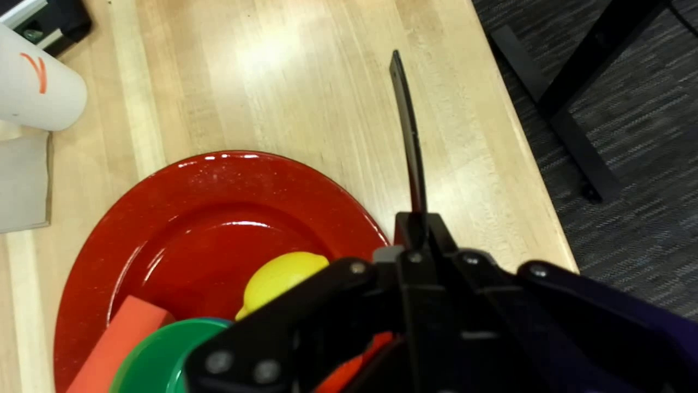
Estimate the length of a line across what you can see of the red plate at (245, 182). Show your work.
Real size: about 22.1 cm
Edge pixels: (60, 305), (335, 182)
Apparent size = sqrt((335 - 60)^2 + (305 - 182)^2) = 301 px
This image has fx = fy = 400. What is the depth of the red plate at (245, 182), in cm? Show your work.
Depth = focal length * real size / apparent size = 400 * 22.1 / 301 = 29.4 cm
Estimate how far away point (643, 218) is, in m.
1.235
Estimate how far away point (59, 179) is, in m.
0.343
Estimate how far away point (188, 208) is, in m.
0.299
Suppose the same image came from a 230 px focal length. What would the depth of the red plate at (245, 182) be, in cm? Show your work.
Depth = focal length * real size / apparent size = 230 * 22.1 / 301 = 16.9 cm
